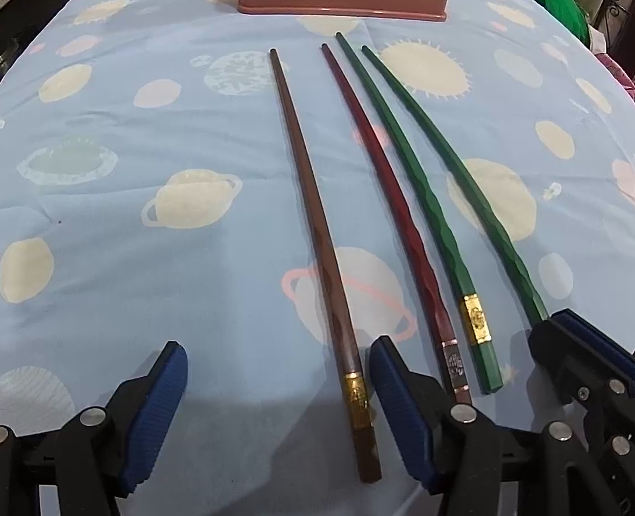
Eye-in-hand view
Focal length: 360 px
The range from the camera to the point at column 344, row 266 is 0.141m.
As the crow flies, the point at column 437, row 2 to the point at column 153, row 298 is 0.316m.
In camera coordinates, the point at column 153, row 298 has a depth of 0.128m.
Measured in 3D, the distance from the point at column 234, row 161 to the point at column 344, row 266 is 0.073m.
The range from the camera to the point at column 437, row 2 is 0.241m.
